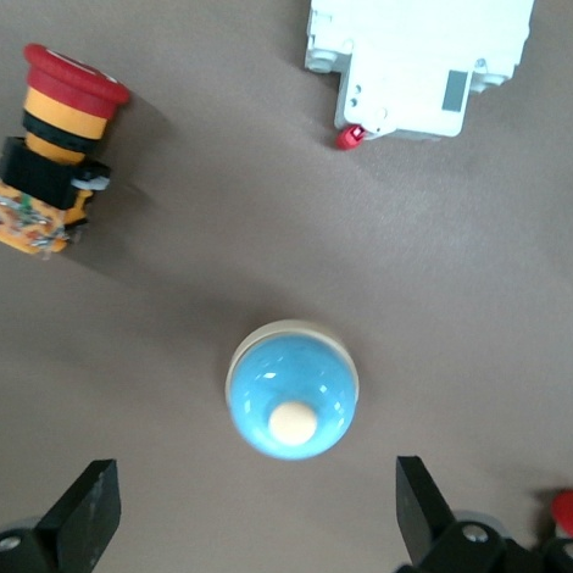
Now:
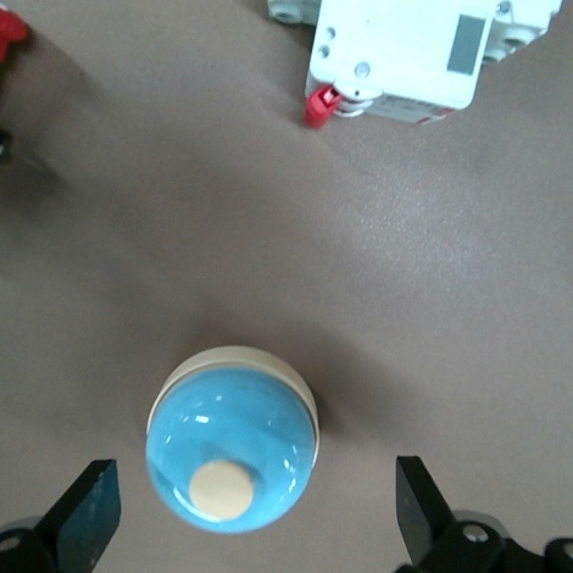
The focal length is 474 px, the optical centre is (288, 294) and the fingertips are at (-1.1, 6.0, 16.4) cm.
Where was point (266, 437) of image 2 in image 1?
[320, 384]
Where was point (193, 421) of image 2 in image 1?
[264, 376]
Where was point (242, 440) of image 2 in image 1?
[303, 387]
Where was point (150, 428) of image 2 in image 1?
[230, 386]
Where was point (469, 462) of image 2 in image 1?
[475, 400]
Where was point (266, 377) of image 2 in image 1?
[316, 341]
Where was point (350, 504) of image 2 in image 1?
[383, 438]
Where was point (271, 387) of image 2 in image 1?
[320, 347]
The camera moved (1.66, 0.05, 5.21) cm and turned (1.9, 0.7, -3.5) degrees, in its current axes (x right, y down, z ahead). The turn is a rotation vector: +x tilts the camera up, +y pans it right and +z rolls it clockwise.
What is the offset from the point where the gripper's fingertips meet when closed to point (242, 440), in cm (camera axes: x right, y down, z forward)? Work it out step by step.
Match in image 1: (303, 387)
Lens distortion: small
Corrected for the turn = (303, 387) rotated by (-1.9, -0.7, 3.5) degrees = (291, 404)
Parallax in x = 291 - 242 = 49 px
Pixels from centre = 291 - 288 = 3 px
Depth = (focal length * move right - pixels from centre * move ahead) / parallax = (474 * 1.66 - 3 * 5.21) / 49 = (786.84 - 15.63) / 49 = 771.21 / 49 = 15.7 cm
Right of the camera = (x - centre x) * depth / focal length = (242 - 288) * 15.7 / 474 = -1.5 cm
Down from the camera = (y - centre y) * depth / focal length = (440 - 294) * 15.7 / 474 = 4.8 cm
Offset = (right, down, depth) - fingertips = (-1.5, 4.8, 15.7) - (-1.1, 6.0, 16.4) = (-0.4, -1.2, -0.7) cm
Would closing now pinch that exact spot? maybe
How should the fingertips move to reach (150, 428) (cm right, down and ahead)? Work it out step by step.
Match in image 1: (230, 386)
Lens distortion: small
Corrected for the turn = (230, 386) rotated by (-1.9, -0.7, 3.5) degrees = (218, 399)
Parallax in x = 218 - 150 = 68 px
Pixels from centre = 218 - 288 = -70 px
Depth = (focal length * move right - pixels from centre * move ahead) / parallax = (474 * 1.66 - (-70) * 5.21) / 68 = (786.84 - (-364.7)) / 68 = 1151.54 / 68 = 16.9 cm
Right of the camera = (x - centre x) * depth / focal length = (150 - 288) * 16.9 / 474 = -4.9 cm
Down from the camera = (y - centre y) * depth / focal length = (428 - 294) * 16.9 / 474 = 4.8 cm
Offset = (right, down, depth) - fingertips = (-4.9, 4.8, 16.9) - (-1.1, 6.0, 16.4) = (-3.8, -1.2, 0.5) cm
Would closing now pinch that exact spot? maybe
